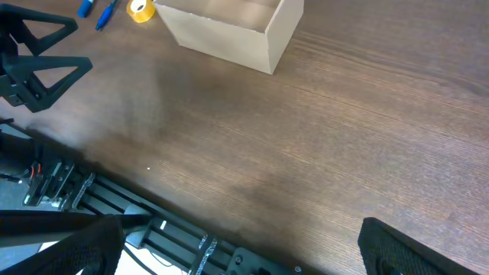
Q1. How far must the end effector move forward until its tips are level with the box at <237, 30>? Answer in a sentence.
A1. The forward distance from the fingertips along the approach axis to the box at <237, 30> is 11.6 in.

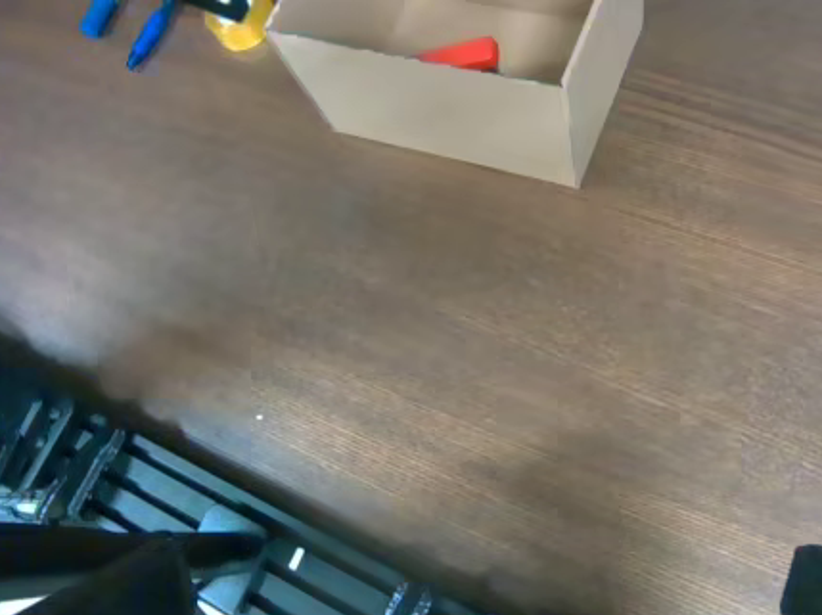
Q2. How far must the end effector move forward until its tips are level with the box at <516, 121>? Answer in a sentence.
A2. The forward distance from the fingertips along the approach axis to the box at <516, 121> is 12.6 in.

